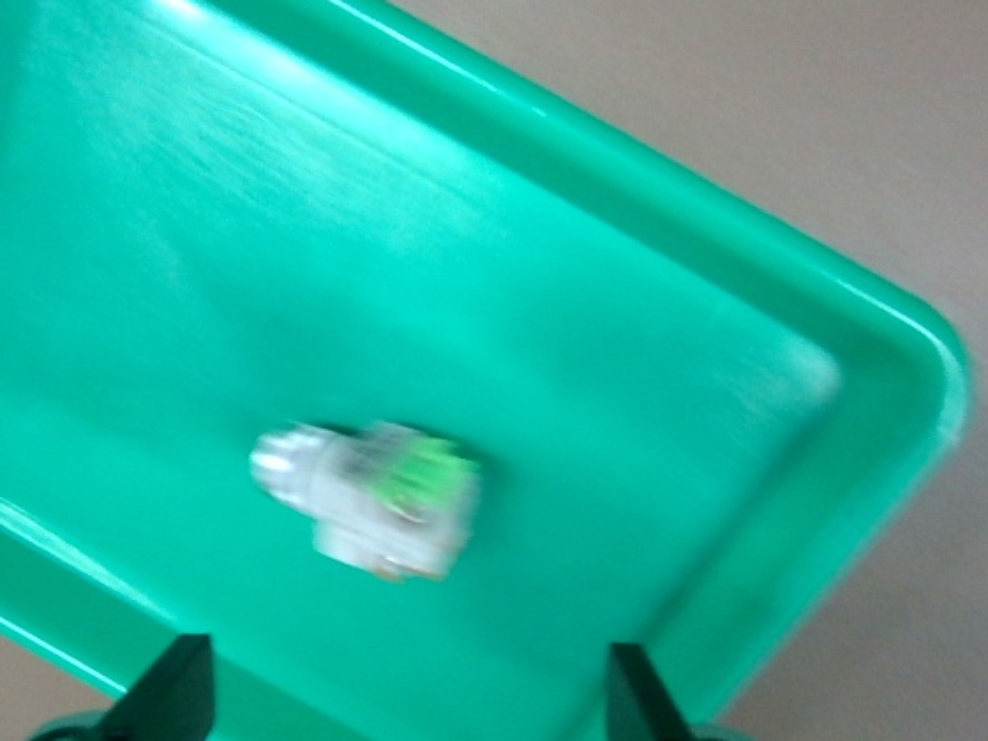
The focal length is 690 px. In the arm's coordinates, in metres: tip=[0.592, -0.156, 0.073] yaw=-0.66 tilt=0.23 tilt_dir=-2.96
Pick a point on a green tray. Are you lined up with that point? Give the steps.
Green tray: at (187, 226)
Going straight down, the gripper lands at: (458, 544)
Offset right in the picture ≈ -0.085 m
Offset up in the picture ≈ 0.109 m
Picture right, in the arm's axes = (cos(yaw), sin(yaw)) = (cos(-0.66), sin(-0.66)) = (0.790, -0.613)
Picture up, in the arm's axes = (-sin(yaw), cos(yaw)) = (0.613, 0.790)
Move = offset right × picture right + offset up × picture up = -0.085 × (0.790, -0.613) + 0.109 × (0.613, 0.790) = (0.000, 0.138) m
Goal = tip + move = (0.592, -0.156) + (0.000, 0.138) = (0.592, -0.018) m
Length of the move = √(0.000² + 0.138²) = 0.138 m
Lined up (within 0.02 m)? 0.138 ≥ 0.02, so no
